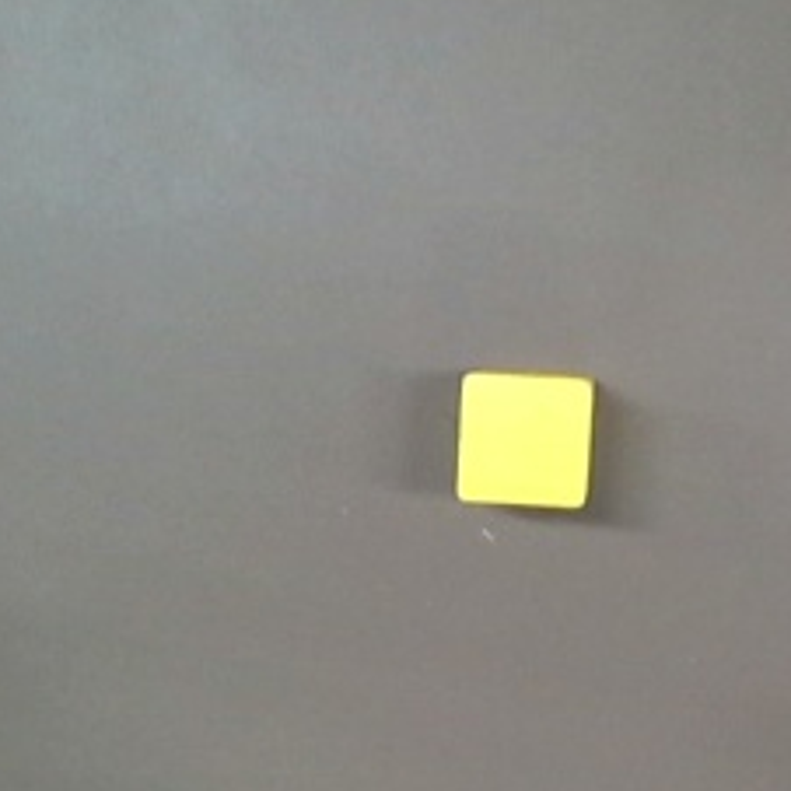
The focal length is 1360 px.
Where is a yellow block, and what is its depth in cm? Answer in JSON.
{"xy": [530, 421], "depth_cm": 50.6}
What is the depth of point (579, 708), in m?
0.575
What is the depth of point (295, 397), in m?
0.561
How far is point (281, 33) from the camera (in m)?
0.543
